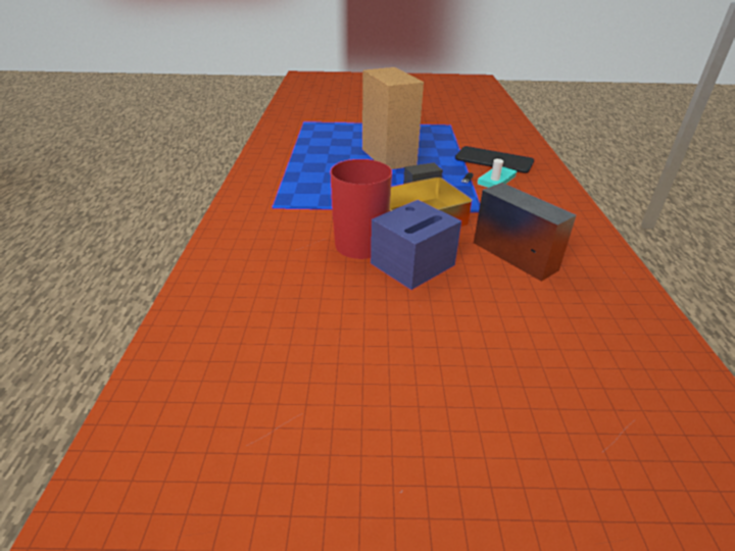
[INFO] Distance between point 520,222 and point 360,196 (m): 0.228
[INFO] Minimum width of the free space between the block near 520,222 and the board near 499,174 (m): 0.171
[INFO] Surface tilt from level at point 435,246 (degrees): 90
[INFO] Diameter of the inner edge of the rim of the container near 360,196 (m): 0.086
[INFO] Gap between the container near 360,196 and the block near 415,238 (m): 0.006
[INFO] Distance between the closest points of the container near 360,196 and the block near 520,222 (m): 0.136
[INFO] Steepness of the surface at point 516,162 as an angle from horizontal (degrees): 1
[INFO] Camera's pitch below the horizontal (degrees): 36
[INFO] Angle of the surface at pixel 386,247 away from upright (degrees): 0
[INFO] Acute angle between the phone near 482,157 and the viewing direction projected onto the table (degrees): 65
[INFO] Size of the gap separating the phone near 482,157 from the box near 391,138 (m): 0.091
